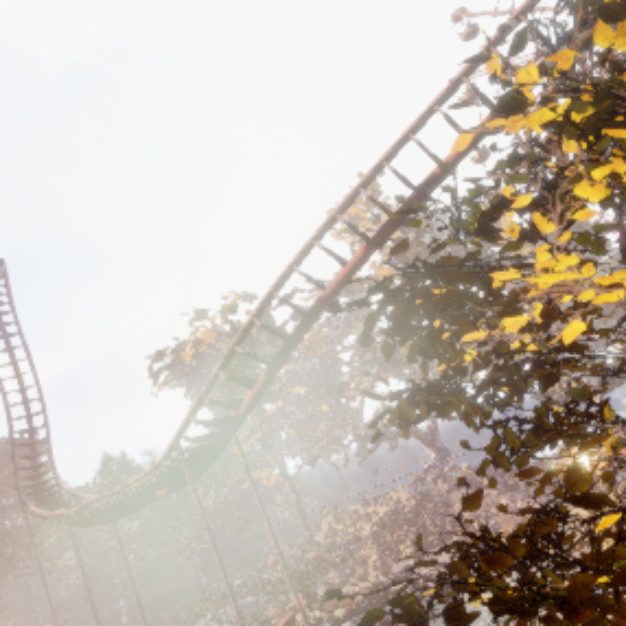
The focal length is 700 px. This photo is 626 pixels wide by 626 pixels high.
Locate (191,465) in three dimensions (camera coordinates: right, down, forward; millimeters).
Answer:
(-4481, 5462, 24222)

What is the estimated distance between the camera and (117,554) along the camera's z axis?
72.2m

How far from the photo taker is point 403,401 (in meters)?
6.33

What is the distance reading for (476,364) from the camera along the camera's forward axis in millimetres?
7155

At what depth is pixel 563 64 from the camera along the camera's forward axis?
555 cm

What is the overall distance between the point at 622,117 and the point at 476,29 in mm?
67065

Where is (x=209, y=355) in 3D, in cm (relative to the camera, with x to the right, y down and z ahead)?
(-977, 398, 6165)

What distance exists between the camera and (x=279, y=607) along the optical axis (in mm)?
53768

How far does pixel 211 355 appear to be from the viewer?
6175cm

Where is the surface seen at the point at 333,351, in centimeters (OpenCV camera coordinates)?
(128, 388, 6789)

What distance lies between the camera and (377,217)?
266 feet

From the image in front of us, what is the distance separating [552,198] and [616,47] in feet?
4.28

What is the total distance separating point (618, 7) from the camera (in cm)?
451

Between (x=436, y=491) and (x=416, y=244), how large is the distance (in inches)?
953

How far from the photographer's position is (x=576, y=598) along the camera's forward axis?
15.7 ft
